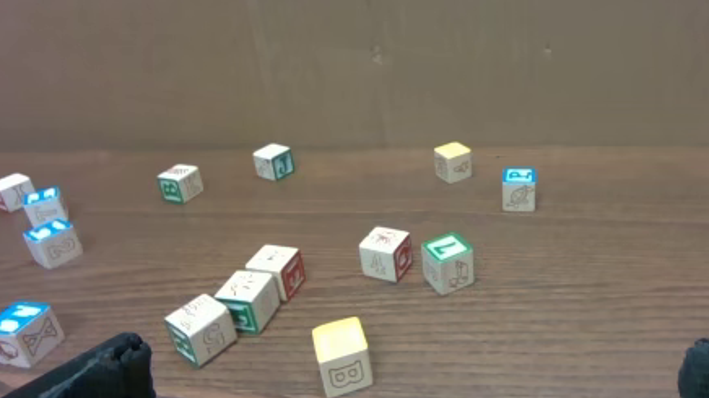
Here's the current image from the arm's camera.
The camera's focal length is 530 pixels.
**Which arrow key, right or left, moves a cursor on this image from the leaf-marked pale cube near x=339, y=337 toward the blue-faced cube near x=23, y=333?**
left

**If the blue-faced cube near x=23, y=333 stays put and the leaf-marked pale cube near x=339, y=337 is nudged sideways toward it, is the leaf-marked pale cube near x=339, y=337 nudged left or right?**
left

